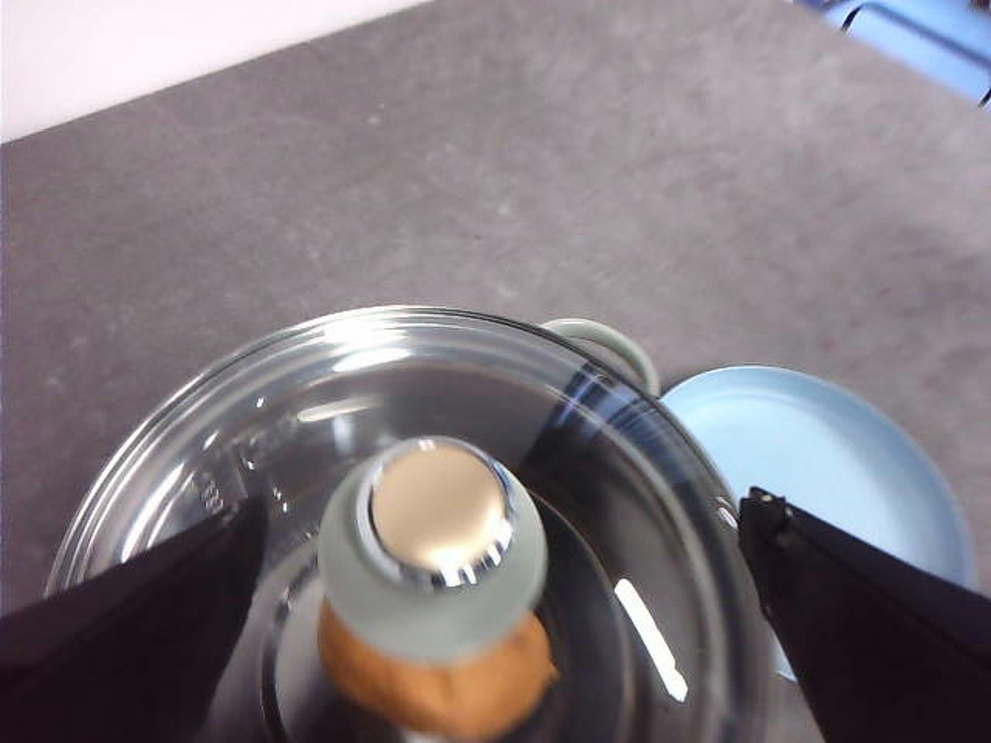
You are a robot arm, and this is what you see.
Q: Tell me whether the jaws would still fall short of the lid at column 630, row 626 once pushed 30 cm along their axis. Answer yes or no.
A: no
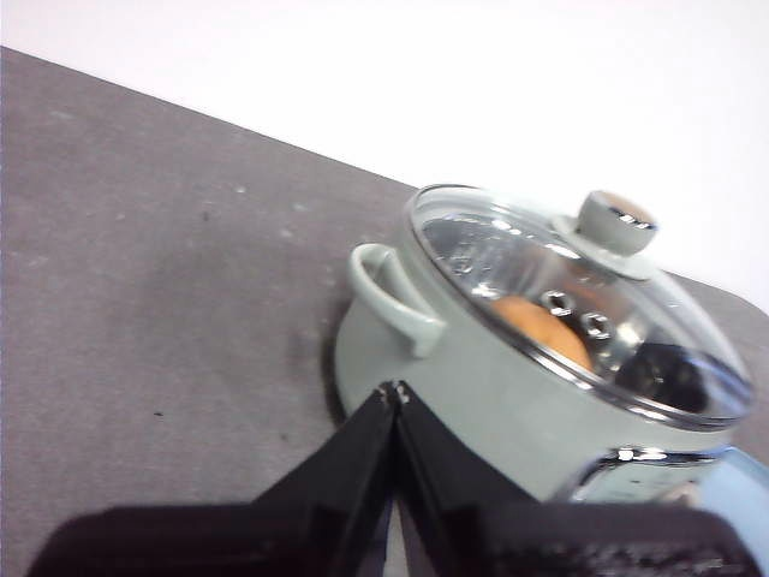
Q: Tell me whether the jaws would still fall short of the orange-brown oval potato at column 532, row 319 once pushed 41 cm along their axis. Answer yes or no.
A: no
